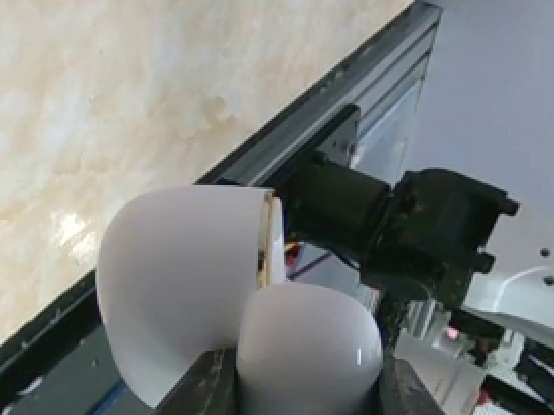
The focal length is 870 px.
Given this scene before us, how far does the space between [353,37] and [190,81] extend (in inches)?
9.62

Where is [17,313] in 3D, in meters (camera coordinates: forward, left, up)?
(0.374, 0.111, -0.046)

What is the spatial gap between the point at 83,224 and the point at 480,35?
0.571 m

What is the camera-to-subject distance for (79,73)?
0.351 metres

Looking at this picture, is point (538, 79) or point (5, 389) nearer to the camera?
point (5, 389)

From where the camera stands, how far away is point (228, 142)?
1.689 feet

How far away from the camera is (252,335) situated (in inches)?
4.92

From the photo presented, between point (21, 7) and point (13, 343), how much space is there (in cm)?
15.2

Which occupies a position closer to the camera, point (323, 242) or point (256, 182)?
point (256, 182)

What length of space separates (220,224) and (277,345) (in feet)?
0.083

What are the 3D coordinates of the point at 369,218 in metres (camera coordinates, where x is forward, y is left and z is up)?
(0.605, -0.064, -0.008)

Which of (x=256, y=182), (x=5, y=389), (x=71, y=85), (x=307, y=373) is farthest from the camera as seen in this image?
(x=256, y=182)

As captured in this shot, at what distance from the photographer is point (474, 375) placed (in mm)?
1249

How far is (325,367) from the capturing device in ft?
0.405

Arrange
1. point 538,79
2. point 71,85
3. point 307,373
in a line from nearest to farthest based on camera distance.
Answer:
point 307,373
point 71,85
point 538,79

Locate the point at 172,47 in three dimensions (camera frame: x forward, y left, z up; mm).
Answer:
(412, 49, 74)

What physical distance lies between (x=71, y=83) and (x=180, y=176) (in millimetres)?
132

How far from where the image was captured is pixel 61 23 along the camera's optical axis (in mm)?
328

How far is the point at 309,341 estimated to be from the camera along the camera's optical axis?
0.404 feet

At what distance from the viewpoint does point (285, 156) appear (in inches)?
23.59

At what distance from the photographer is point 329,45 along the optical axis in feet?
2.004

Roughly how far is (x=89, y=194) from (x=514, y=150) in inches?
24.04

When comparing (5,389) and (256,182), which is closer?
(5,389)
